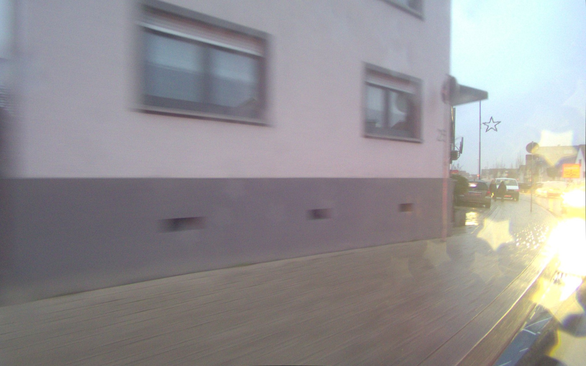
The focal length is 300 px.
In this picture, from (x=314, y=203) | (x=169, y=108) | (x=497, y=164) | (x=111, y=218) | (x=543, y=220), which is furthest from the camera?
(x=497, y=164)

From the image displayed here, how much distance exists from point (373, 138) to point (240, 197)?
3.12 meters

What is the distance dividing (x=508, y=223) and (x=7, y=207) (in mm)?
13072

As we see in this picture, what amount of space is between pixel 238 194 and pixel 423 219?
4.61 m

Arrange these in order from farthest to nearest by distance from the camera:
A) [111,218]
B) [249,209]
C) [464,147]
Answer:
1. [464,147]
2. [249,209]
3. [111,218]

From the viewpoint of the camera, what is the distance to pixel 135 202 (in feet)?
12.5

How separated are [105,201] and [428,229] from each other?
653 cm

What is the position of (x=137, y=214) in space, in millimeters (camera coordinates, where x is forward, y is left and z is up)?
(3807, 1903, -424)

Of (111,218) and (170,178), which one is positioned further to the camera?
(170,178)

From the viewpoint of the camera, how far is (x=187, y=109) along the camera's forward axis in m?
4.13

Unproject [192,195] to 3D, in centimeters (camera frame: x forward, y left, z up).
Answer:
(417, 133, -22)

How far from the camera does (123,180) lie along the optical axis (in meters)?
3.73

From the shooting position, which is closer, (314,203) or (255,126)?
(255,126)

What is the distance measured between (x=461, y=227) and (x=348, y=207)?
513 cm

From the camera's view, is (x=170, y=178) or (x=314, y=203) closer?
(x=170, y=178)

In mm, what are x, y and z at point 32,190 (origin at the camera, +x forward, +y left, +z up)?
(3259, 2756, -109)

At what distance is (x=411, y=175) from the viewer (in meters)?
6.81

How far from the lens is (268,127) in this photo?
4878 mm

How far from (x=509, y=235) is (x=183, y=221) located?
8.29 m

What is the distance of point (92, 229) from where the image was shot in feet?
11.6

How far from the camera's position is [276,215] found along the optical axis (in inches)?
191

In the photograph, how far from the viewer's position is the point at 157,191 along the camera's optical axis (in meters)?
3.94

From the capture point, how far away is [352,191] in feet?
18.8
